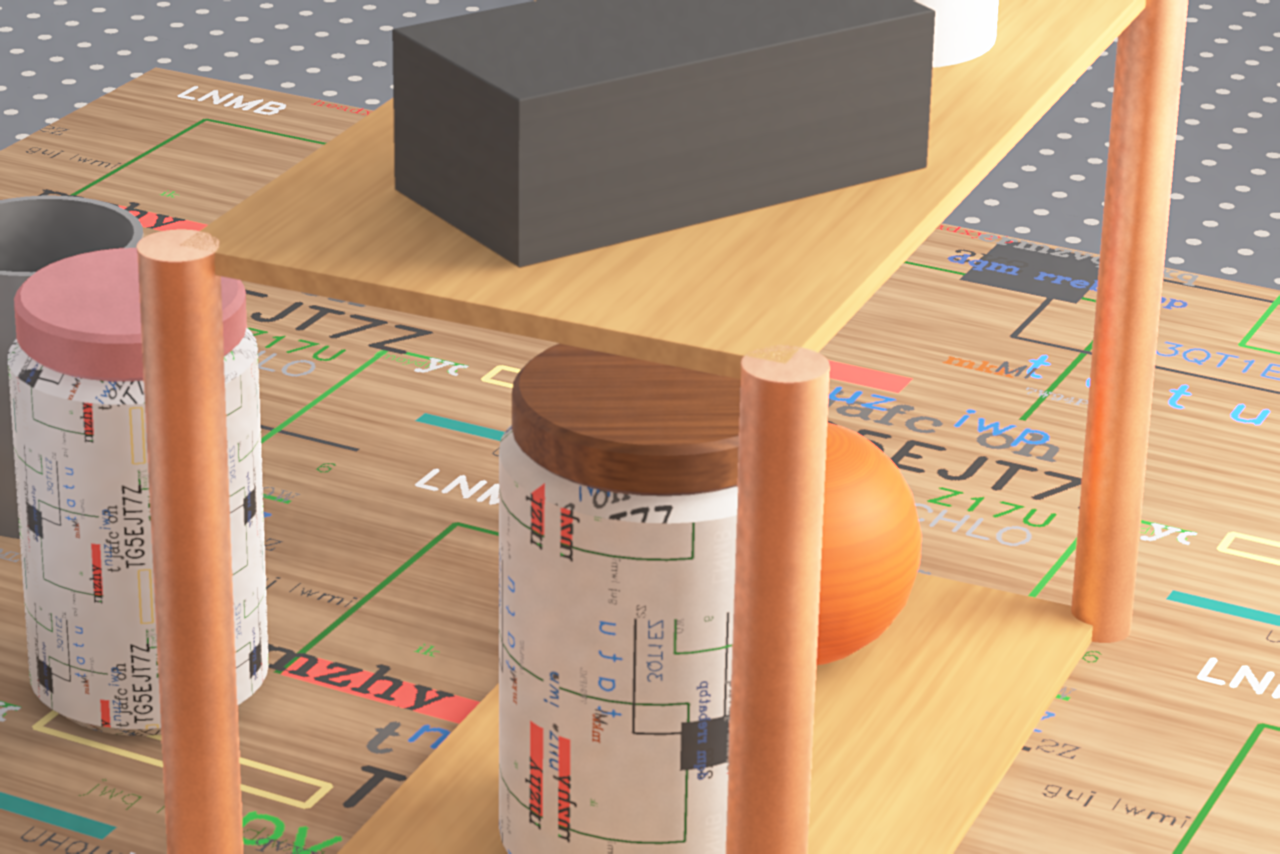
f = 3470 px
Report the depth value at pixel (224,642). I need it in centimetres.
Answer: 87.9 centimeters.
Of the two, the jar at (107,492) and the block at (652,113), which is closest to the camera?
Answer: The block.
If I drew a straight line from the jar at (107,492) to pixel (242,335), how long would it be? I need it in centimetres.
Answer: 6.1 centimeters.
